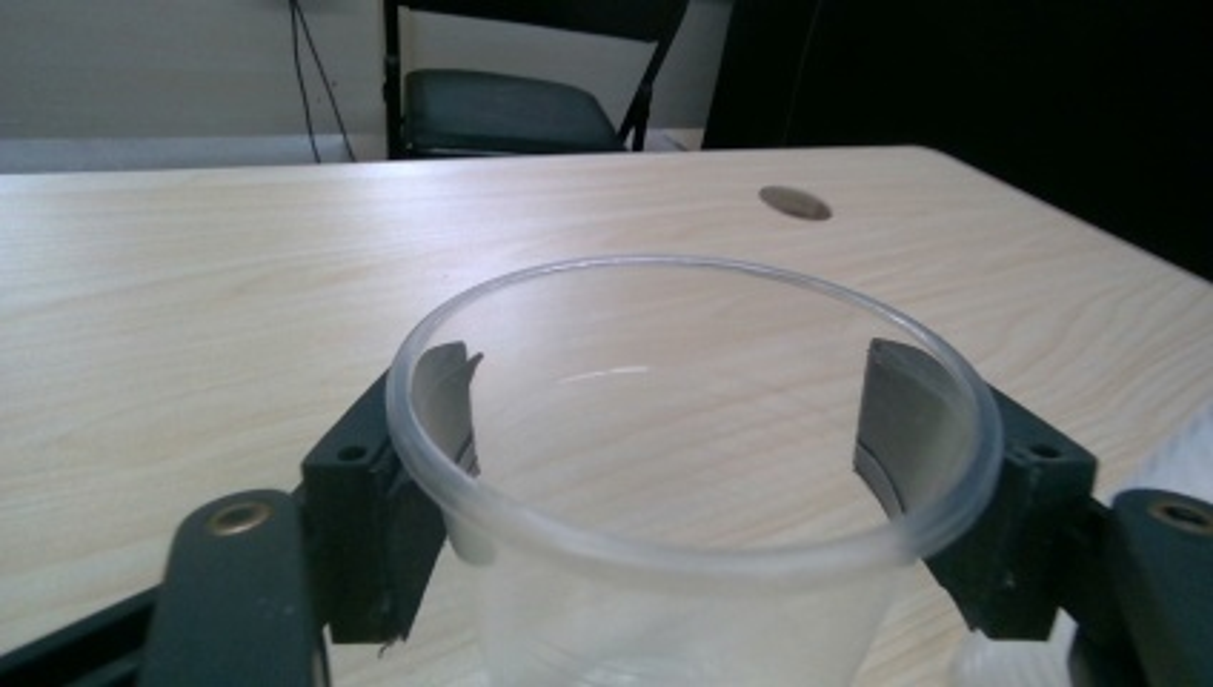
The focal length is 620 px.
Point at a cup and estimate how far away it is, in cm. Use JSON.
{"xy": [587, 499], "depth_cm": 18.0}
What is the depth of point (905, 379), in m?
0.095
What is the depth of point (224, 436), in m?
0.184
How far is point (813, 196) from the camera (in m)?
0.424
